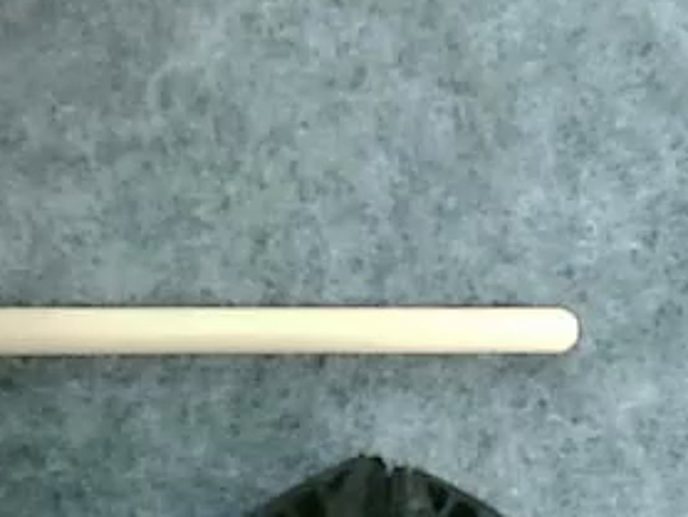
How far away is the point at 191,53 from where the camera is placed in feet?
0.488

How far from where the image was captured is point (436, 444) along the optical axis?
0.454ft

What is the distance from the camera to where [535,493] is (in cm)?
13.7

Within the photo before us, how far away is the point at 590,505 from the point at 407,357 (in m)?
0.030

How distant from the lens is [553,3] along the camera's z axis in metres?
0.148

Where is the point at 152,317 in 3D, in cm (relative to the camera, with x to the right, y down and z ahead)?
(-2.3, 0.7, 13.9)

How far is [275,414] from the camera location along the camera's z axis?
140 mm

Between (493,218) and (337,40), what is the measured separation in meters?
0.031

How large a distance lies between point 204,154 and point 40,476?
44mm

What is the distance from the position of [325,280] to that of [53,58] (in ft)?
0.149

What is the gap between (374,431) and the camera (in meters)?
0.139

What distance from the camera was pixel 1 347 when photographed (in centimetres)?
14.0

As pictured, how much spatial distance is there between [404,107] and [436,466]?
0.047 metres

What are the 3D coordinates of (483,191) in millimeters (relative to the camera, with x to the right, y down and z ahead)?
(18, -9, 144)

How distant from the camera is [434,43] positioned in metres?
0.147

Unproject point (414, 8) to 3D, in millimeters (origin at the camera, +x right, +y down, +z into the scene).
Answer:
(9, -33, 148)

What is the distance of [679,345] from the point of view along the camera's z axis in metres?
0.139
